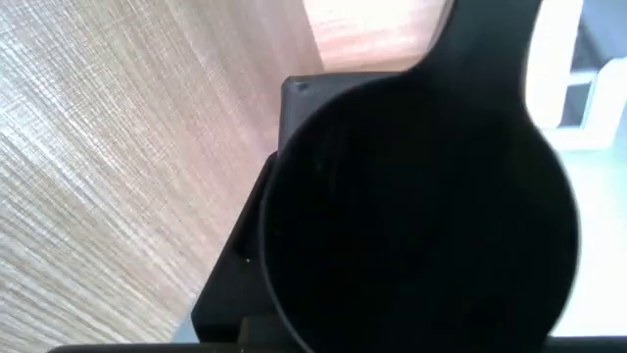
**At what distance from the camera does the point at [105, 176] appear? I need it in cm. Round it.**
20 cm from the camera.

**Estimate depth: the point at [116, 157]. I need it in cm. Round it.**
Somewhere near 21 cm.

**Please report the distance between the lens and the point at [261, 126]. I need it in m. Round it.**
I'd estimate 0.36 m.

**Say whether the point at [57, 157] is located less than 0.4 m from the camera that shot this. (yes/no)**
yes

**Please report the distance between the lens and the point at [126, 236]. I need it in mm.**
I'd estimate 217 mm.

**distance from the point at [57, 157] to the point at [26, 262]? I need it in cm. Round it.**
That's roughly 6 cm.

